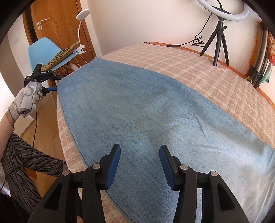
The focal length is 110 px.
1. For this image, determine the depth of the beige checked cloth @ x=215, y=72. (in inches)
Maybe 9.9 in.
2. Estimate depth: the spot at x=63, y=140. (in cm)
I'd estimate 17.5 cm.
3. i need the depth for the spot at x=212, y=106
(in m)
Close to 0.166 m.
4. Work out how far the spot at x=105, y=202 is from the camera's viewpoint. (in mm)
That's 101 mm.
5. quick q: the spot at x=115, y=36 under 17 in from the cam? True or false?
false
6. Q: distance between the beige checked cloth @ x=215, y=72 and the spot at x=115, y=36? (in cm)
They're about 107.8 cm apart.
